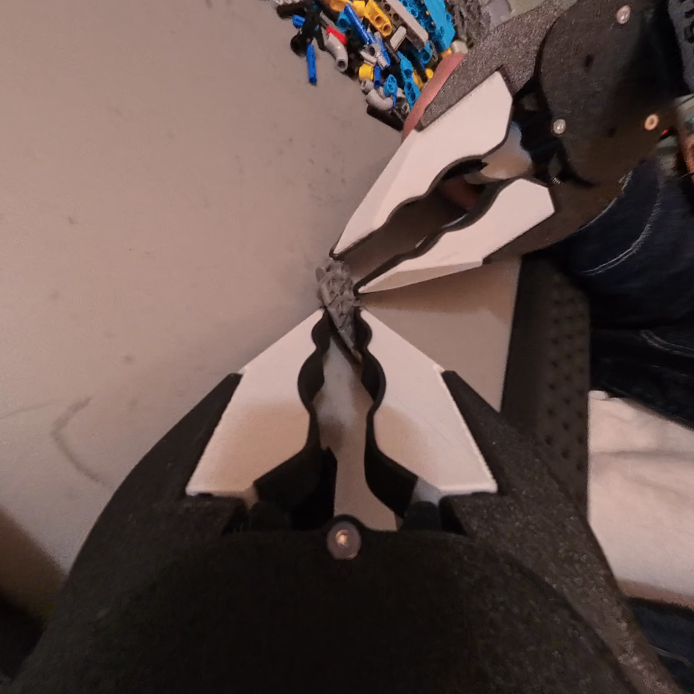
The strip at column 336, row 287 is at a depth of 15 cm.
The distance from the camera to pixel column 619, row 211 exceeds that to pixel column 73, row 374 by 15 cm.
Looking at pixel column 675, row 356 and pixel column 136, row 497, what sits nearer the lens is pixel column 136, row 497.
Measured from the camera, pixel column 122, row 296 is 11 cm away.
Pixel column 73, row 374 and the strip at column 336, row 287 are 11 cm apart.
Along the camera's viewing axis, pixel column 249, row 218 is 14 cm out.
